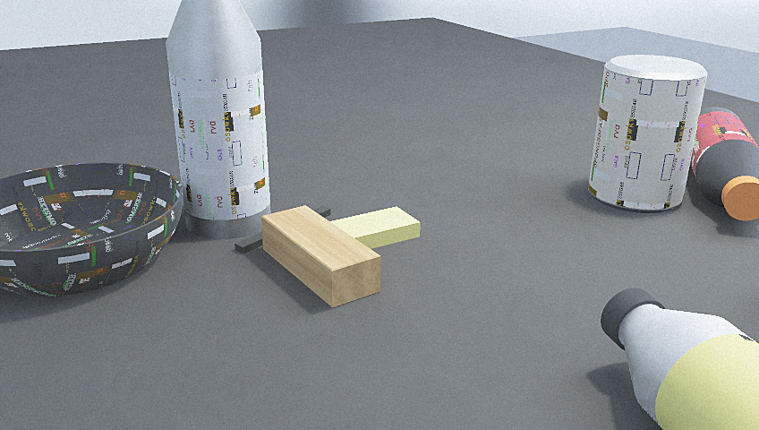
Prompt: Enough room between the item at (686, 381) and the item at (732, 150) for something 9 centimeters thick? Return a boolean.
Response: true

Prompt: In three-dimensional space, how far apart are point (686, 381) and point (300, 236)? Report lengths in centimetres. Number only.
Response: 25

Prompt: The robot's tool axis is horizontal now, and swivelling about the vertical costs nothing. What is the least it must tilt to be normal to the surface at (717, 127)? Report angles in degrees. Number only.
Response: 69

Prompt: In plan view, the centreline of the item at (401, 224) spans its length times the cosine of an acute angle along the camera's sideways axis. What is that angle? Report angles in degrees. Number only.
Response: 30

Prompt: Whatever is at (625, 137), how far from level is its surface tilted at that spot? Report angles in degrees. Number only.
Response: 90

